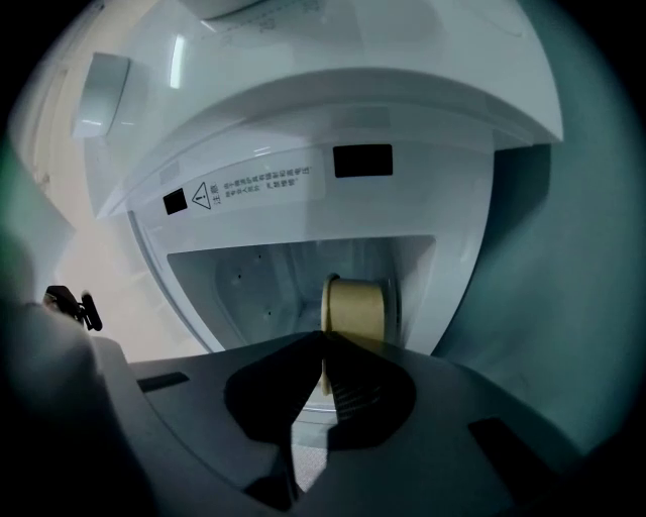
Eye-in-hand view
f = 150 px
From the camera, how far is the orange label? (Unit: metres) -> No orange label in this image
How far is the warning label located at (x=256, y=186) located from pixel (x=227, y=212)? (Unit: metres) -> 0.022
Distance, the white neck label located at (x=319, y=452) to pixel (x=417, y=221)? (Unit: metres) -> No white neck label visible
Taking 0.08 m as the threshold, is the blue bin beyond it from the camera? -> No blue bin in view
